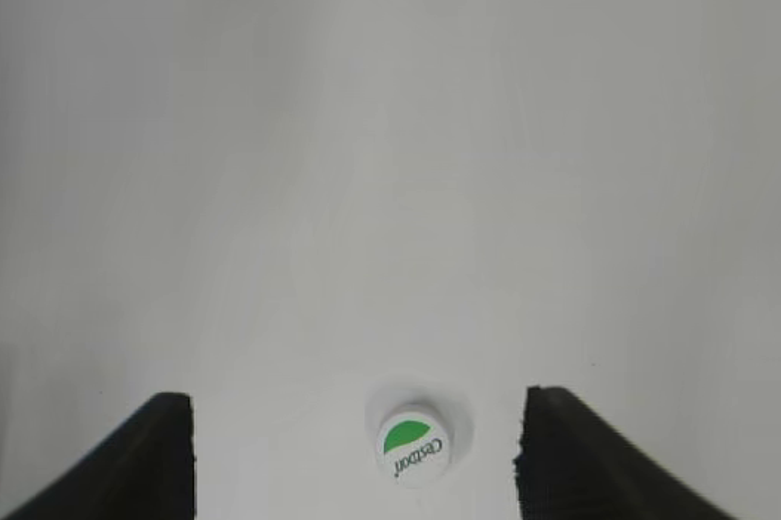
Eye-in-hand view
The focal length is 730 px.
Input: Project the fingertip-to-white cap seen at (x=414, y=443) vector onto the approach axis: how long is it?
Output: ~5.5 inches
Input: How big is the sideways gap from the hand to the white cap seen at (x=414, y=443), and which way?
Output: right 0.9 inches
